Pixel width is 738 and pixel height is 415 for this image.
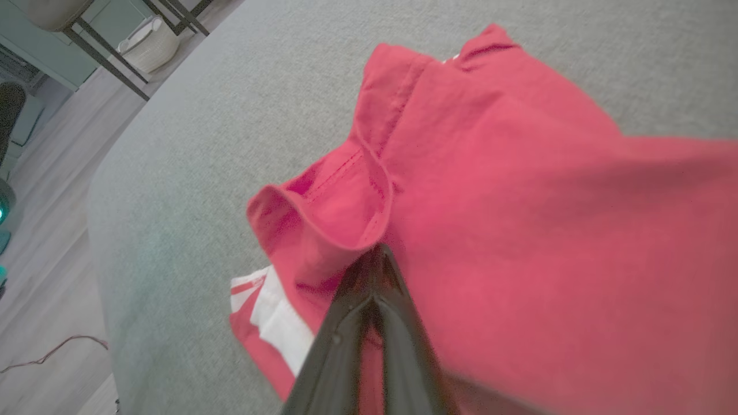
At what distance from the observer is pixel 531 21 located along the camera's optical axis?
0.540 feet

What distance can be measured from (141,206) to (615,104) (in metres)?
0.366

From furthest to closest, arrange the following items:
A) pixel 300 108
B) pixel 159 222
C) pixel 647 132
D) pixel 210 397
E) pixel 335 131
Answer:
pixel 159 222, pixel 300 108, pixel 335 131, pixel 210 397, pixel 647 132

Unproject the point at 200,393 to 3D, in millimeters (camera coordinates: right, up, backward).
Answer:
(-95, -92, -156)

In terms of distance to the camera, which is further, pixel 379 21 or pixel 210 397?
pixel 379 21

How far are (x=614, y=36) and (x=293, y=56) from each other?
9.35 inches

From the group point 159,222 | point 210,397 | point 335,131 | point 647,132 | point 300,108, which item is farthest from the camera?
point 159,222

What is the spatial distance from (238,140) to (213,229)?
0.083 metres

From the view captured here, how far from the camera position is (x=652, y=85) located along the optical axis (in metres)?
0.116

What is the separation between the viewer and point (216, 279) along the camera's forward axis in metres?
0.183

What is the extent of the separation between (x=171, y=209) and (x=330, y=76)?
0.582 ft

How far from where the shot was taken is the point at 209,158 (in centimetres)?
25.1

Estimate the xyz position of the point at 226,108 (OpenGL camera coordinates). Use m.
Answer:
(-0.141, 0.120, -0.276)

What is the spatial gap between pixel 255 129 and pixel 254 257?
12.3 centimetres

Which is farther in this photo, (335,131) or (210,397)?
(335,131)

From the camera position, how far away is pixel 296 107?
0.223 meters

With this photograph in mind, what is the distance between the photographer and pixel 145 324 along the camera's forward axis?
0.209 meters

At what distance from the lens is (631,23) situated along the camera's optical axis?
137mm

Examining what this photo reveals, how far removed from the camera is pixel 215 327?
0.167 m

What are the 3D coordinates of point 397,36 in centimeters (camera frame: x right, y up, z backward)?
(2.1, 14.6, -21.2)

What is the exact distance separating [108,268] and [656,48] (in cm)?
42.7

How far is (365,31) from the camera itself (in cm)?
23.3
